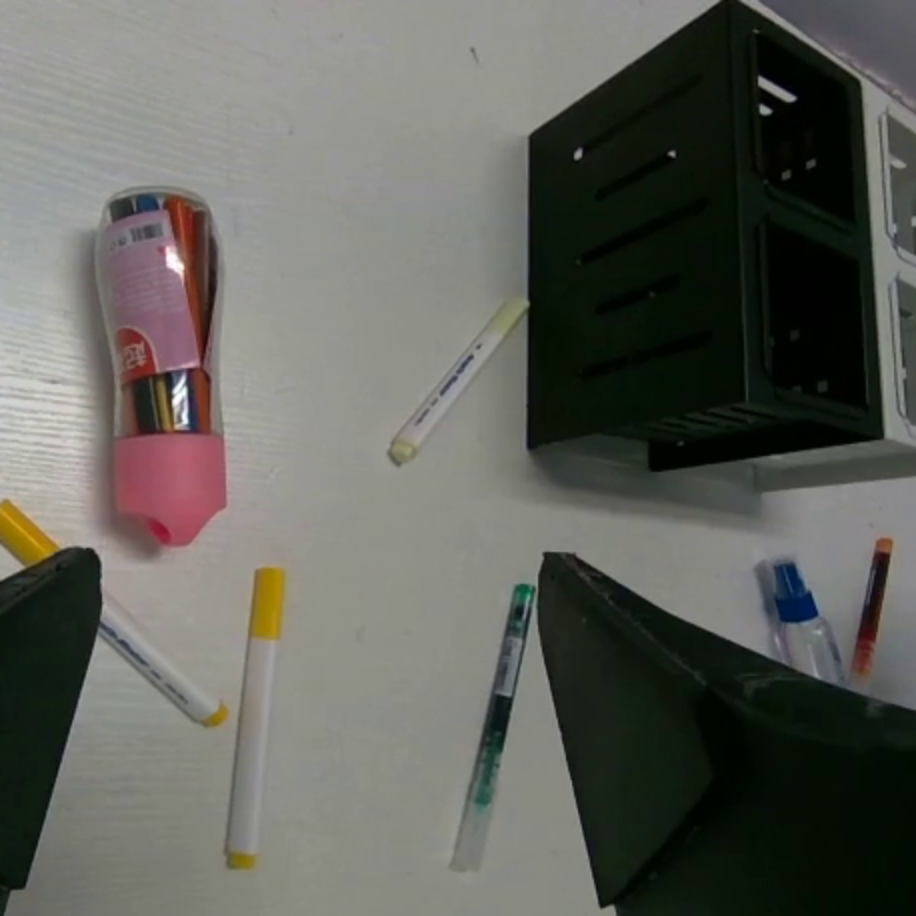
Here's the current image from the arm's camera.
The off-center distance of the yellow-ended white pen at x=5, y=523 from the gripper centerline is 120 mm left.
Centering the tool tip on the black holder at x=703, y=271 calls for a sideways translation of 162 mm right.
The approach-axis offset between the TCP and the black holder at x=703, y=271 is 207 mm.
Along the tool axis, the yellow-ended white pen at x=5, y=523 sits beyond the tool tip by 87 mm.
